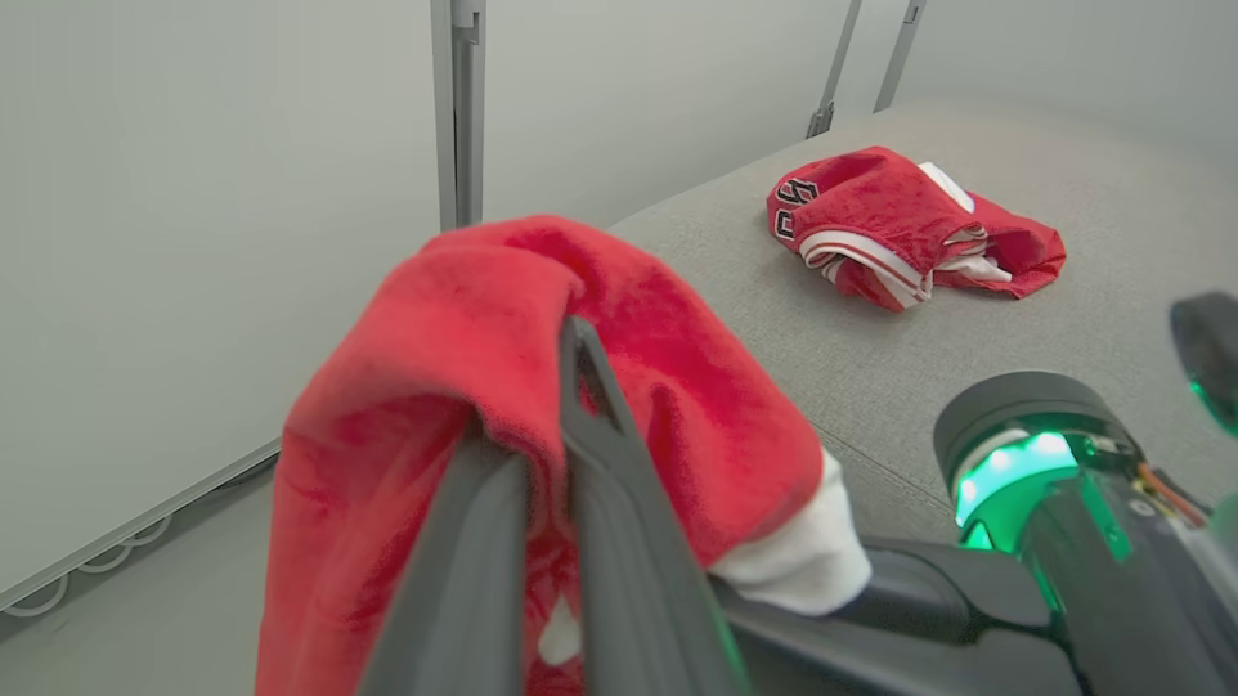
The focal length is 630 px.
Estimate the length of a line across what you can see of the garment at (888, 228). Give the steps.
Real span ≈ 23.0 cm
Opposite edges: (777, 188), (1044, 285)
Span in pixels = √((1044 − 777)² + (285 − 188)²) = 284 px
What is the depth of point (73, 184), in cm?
46.3
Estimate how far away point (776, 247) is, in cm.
55.9
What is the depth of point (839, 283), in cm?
49.5
